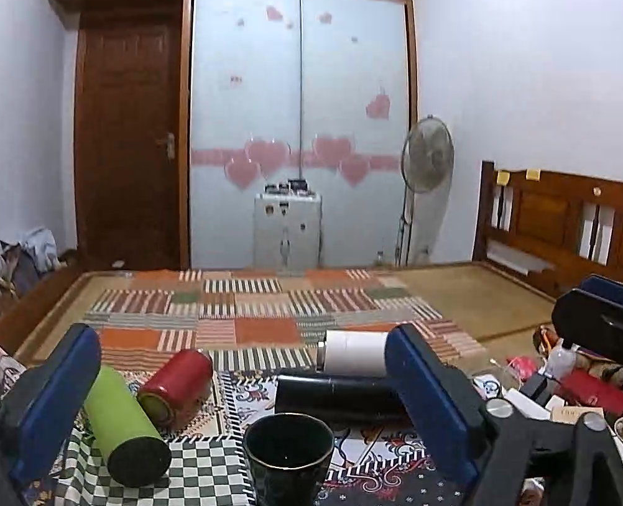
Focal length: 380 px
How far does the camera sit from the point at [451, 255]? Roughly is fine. approx. 221 centimetres
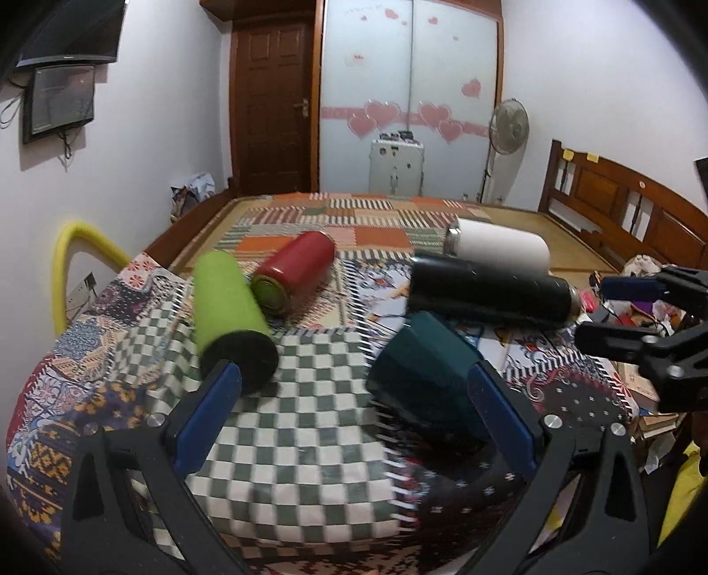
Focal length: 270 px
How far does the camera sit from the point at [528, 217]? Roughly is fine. approx. 132 centimetres
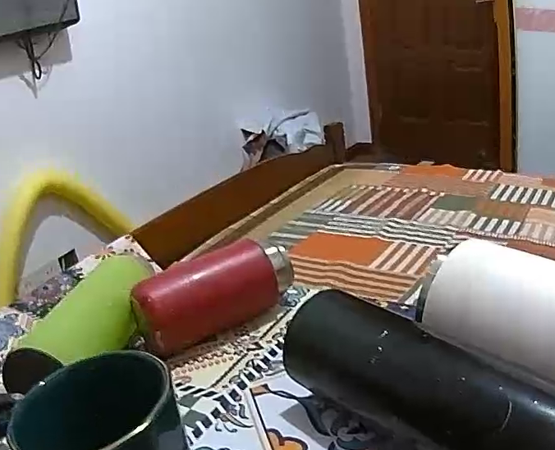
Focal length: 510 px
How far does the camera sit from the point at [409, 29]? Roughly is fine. approx. 264 centimetres
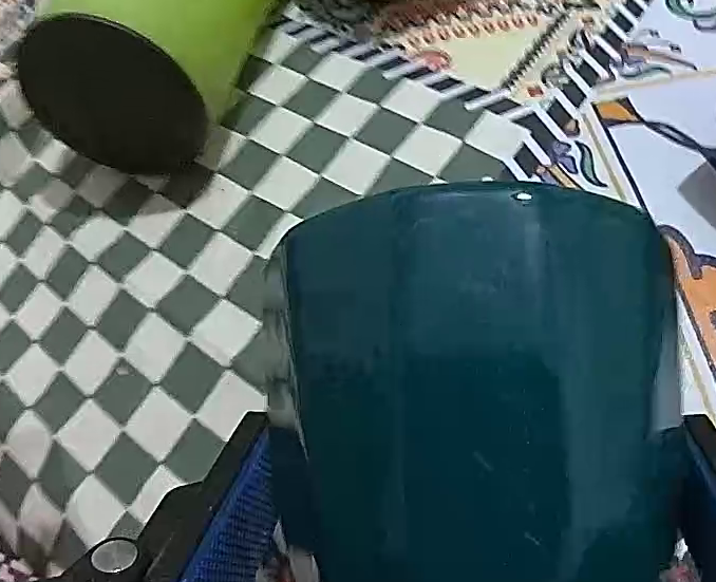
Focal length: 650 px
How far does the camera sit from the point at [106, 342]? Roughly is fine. approx. 17 centimetres
